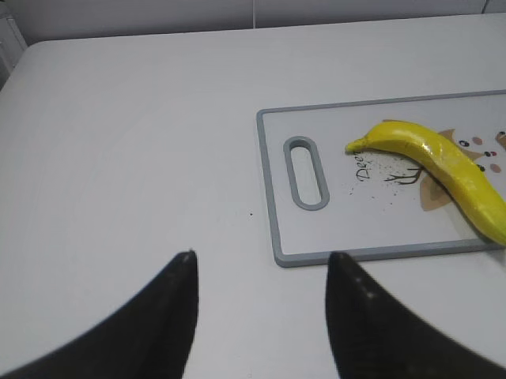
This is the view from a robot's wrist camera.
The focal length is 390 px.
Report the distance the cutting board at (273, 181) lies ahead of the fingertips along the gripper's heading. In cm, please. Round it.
31 centimetres

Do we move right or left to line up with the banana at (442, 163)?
right

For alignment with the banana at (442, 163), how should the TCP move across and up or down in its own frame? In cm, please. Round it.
19 centimetres right, 5 centimetres down

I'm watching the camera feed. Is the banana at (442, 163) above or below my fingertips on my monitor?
above

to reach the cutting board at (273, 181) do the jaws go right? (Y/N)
Y

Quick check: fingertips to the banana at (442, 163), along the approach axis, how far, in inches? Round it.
11 inches

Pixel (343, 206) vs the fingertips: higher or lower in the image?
higher

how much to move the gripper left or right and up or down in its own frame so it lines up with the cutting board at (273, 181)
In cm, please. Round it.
2 centimetres right, 8 centimetres down

